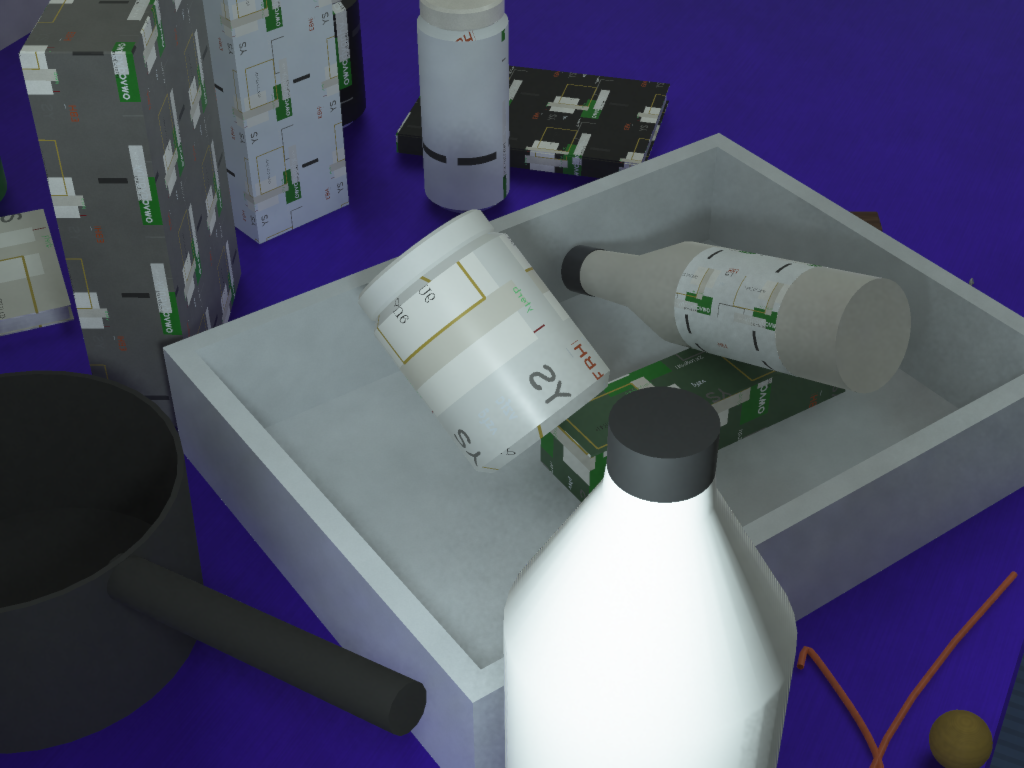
[request] Distance of the ball near (960, 740) from camera < 0.4 metres? Reply YES or NO.
[reply] NO
[request] What's the depth of the bottle near (757, 309) in this frame? Roughly is fine. Reply in plain English.
[reply] In this image, the depth of the bottle near (757, 309) is roughly 0.80 metres.
[request] How far does the jar near (482, 340) lie from the point of view of this shot? Roughly is fine. Reply in plain English.
[reply] The depth of the jar near (482, 340) is 0.74 metres.
[request] What distance separates the box near (135, 178) from the camera? Roughly is fine. Reply in plain English.
[reply] In camera coordinates, the box near (135, 178) has a depth of 0.78 metres.
[request] How much more depth does pixel (678, 62) have than pixel (131, 322)? Roughly is fine. Reply in plain English.
[reply] Pixel (678, 62) is more remote from the camera than pixel (131, 322) by 0.40 metres.
